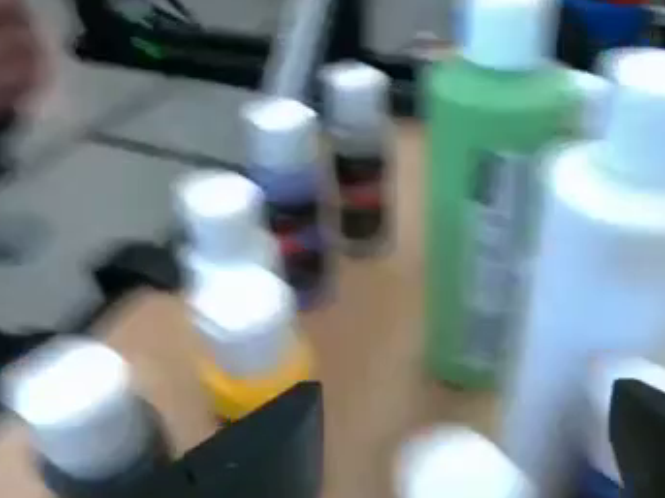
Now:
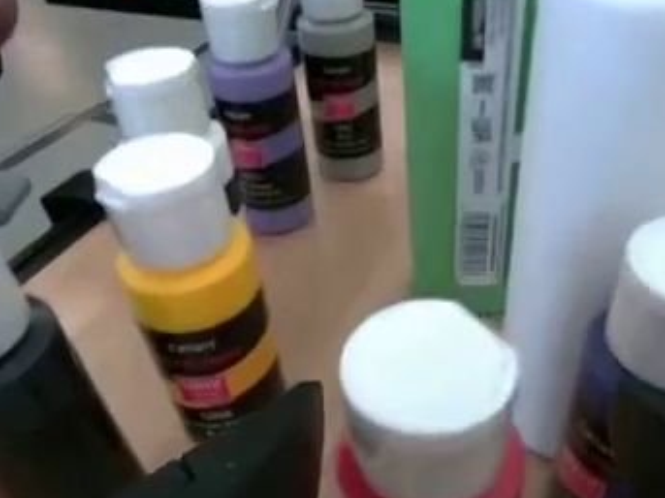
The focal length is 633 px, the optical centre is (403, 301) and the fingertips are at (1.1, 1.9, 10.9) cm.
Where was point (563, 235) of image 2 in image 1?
[558, 360]
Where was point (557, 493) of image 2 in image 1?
out of view
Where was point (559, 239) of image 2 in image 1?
[555, 362]
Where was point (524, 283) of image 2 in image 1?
[528, 388]
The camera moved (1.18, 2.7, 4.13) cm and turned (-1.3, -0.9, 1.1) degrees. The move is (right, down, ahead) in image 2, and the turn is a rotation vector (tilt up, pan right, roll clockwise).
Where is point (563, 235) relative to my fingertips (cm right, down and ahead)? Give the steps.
Same point in image 1: (558, 360)
Lens distortion: small
With the camera's turn undone = (558, 360) rotated by (1.3, 0.9, -1.1) degrees = (569, 343)
Parallax in y = 343 − 235 = 108 px
Pixels from centre = 343 − 301 = 42 px
Depth = (focal length × move down − pixels from centre × move ahead) ÷ parallax = (633 × 2.7 − 42 × 4.13) ÷ 108 = (1709.1 − 173.46) ÷ 108 = 1535.64 ÷ 108 = 14.2 cm
Right of the camera = (x − centre x) × depth ÷ focal length = (563 − 403) × 14.2 ÷ 633 = 3.6 cm
Down from the camera = (y − centre y) × depth ÷ focal length = (235 − 301) × 14.2 ÷ 633 = -1.5 cm
From the fingertips = (right, down, depth) − fingertips = (3.6, -1.5, 14.2) − (1.1, 1.9, 10.9) = (2.5, -3.4, 3.3) cm
Between the fingers? no
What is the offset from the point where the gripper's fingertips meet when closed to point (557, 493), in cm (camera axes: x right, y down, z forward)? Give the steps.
Same point in image 1: out of view, so can't triangulate
Depth by eye ≈ 15.9 cm
Right of the camera = (x − centre x) × depth ÷ focal length = (557 − 403) × 15.9 ÷ 633 = 3.9 cm
Down from the camera = (y − centre y) × depth ÷ focal length = (493 − 301) × 15.9 ÷ 633 = 4.8 cm
From the fingertips = (right, down, depth) − fingertips = (3.9, 4.8, 15.9) − (1.1, 1.9, 10.9) = (2.8, 2.9, 5.0) cm
Between the fingers? no
